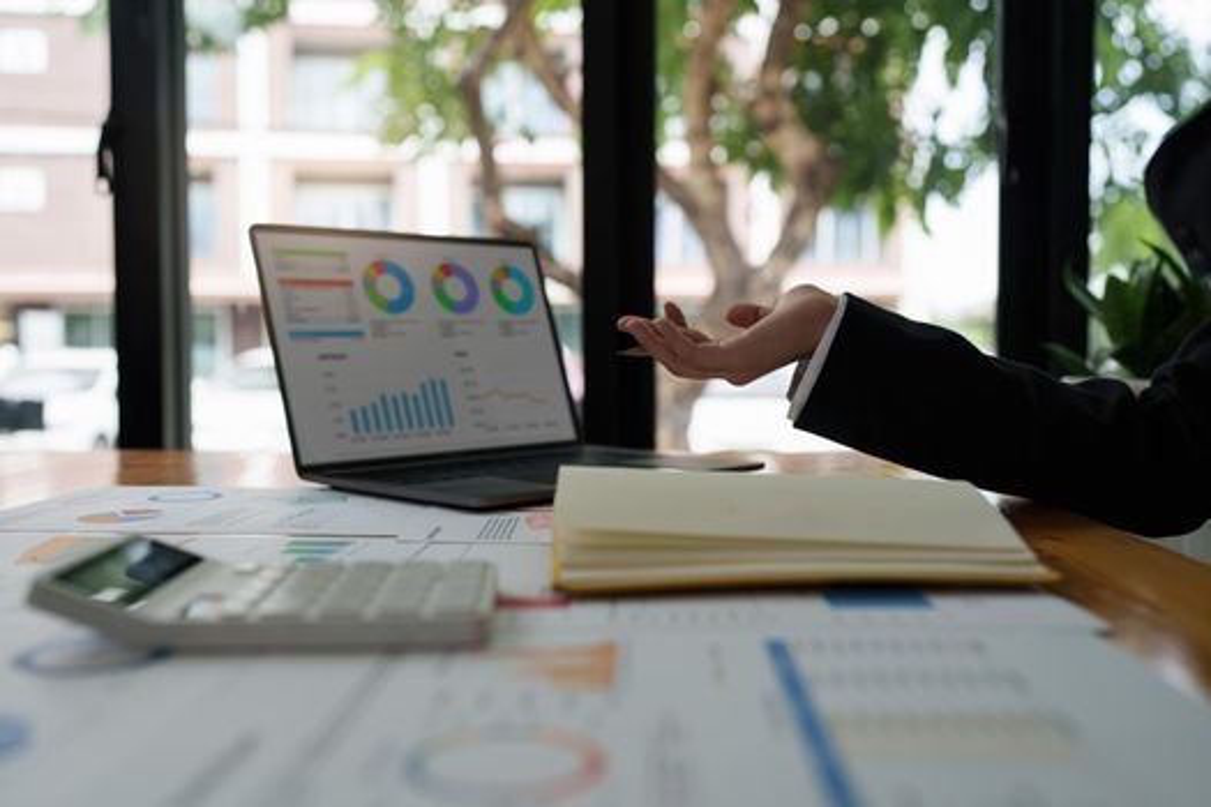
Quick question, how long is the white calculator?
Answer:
~7.4 inches
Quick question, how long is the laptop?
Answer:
~13.9 inches
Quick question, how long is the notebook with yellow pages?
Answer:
~8.9 inches
